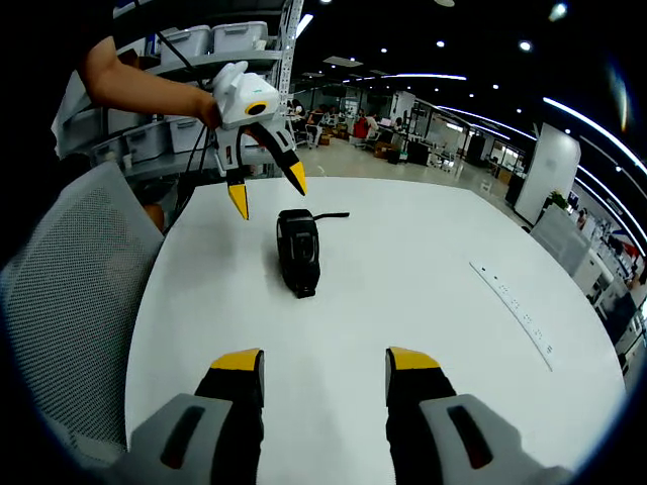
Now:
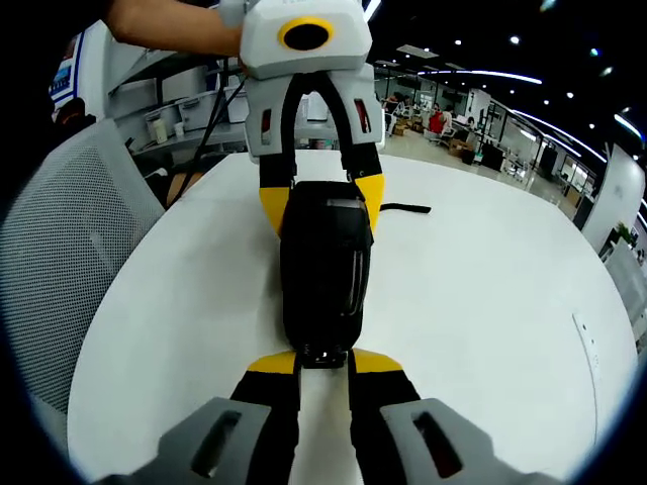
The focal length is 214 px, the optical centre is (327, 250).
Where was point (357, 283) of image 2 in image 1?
[315, 249]
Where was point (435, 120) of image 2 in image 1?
[359, 126]
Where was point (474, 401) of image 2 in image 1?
[390, 305]
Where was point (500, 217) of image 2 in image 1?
[405, 209]
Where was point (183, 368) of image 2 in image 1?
[230, 317]
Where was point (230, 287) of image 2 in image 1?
[243, 272]
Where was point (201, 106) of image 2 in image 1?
[147, 137]
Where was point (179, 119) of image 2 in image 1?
[126, 151]
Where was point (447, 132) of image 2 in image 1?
[371, 136]
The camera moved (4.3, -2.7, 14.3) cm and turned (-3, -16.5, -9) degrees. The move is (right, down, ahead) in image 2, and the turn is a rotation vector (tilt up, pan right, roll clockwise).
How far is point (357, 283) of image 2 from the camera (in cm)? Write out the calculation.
In image 1: (315, 249)
Lens distortion: small
With the camera's turn undone = (315, 249) rotated by (3, 16.5, 9) degrees = (379, 241)
Shift in y = 241 − 283 = -42 px
Pixels from centre = 241 − 250 = -9 px
Depth = (focal length × move down − pixels from centre × move ahead) / shift = (214 × (-2.7) − (-9) × 14.3) / (-42) = (-577.8 − (-128.7)) / (-42) = -449.1 / (-42) = 10.7 cm
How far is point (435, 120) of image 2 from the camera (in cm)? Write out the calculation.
In image 1: (359, 126)
Lens distortion: too large to triangulate
Depth ≈ 359.3 cm
